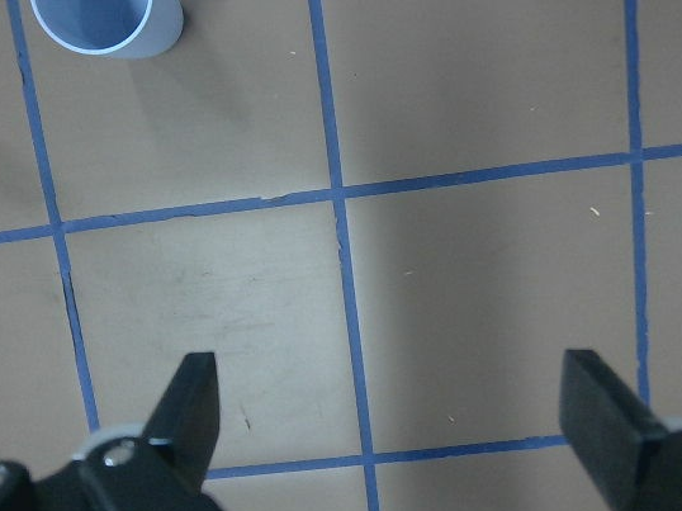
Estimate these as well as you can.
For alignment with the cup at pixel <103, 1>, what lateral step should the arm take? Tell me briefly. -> Should be 202 mm to the left.
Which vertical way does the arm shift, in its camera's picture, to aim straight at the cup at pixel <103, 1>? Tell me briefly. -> Up, in the image.
